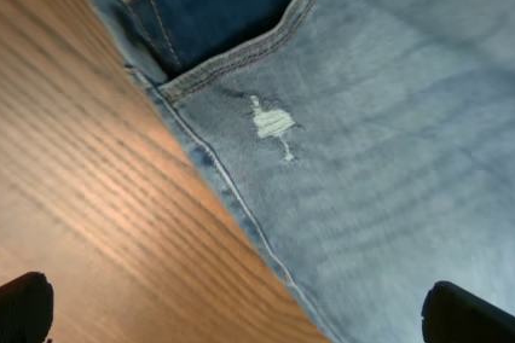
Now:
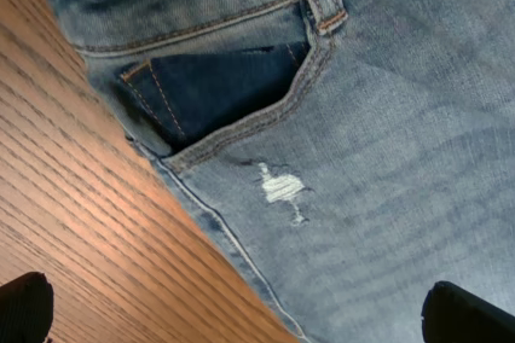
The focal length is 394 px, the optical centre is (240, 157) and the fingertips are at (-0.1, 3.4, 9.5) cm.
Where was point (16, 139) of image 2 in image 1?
[38, 114]
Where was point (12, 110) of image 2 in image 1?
[35, 86]
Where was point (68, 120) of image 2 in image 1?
[84, 95]
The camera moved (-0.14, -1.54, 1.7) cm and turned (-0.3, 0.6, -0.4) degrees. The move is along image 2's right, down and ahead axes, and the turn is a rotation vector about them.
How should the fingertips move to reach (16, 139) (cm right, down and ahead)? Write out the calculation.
Match in image 1: (38, 114)
Lens distortion: small
Corrected for the turn = (38, 114) rotated by (0.3, -0.6, 0.4) degrees = (33, 110)
Parallax in y = 110 - 139 = -29 px
Pixels from centre = 110 - 157 = -47 px
Depth = (focal length × move down - pixels from centre × move ahead) / parallax = (394 × (-1.54) - (-47) × 1.7) / (-29) = (-606.76 - (-79.9)) / (-29) = -526.86 / (-29) = 18.2 cm
Right of the camera = (x - centre x) × depth / focal length = (16 - 240) × 18.2 / 394 = -10.3 cm
Down from the camera = (y - centre y) × depth / focal length = (139 - 157) × 18.2 / 394 = -0.8 cm
From the fingertips = (right, down, depth) - fingertips = (-10.3, -0.8, 18.2) - (-0.1, 3.4, 9.5) = (-10.2, -4.2, 8.7) cm
Is that point where the fingertips would close? no
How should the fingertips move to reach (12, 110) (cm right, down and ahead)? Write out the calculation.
Match in image 1: (35, 86)
Lens distortion: small
Corrected for the turn = (35, 86) rotated by (0.3, -0.6, 0.4) degrees = (30, 82)
Parallax in y = 82 - 110 = -28 px
Pixels from centre = 82 - 157 = -75 px
Depth = (focal length × move down - pixels from centre × move ahead) / parallax = (394 × (-1.54) - (-75) × 1.7) / (-28) = (-606.76 - (-127.5)) / (-28) = -479.26 / (-28) = 17.1 cm
Right of the camera = (x - centre x) × depth / focal length = (12 - 240) × 17.1 / 394 = -9.9 cm
Down from the camera = (y - centre y) × depth / focal length = (110 - 157) × 17.1 / 394 = -2.0 cm
From the fingertips = (right, down, depth) - fingertips = (-9.9, -2.0, 17.1) - (-0.1, 3.4, 9.5) = (-9.8, -5.4, 7.6) cm
Is that point where the fingertips would close? no
